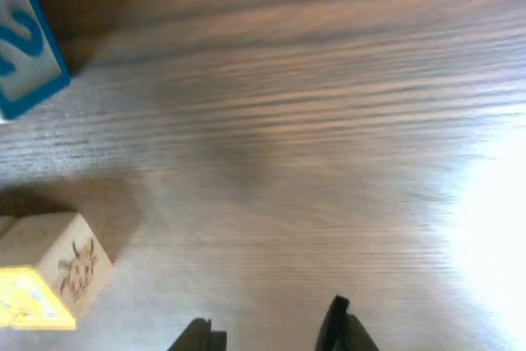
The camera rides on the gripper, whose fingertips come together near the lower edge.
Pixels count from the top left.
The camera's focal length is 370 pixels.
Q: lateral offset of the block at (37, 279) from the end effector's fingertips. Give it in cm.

About 7.0 centimetres left, I think.

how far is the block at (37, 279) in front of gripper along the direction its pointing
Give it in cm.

2.8 centimetres more.

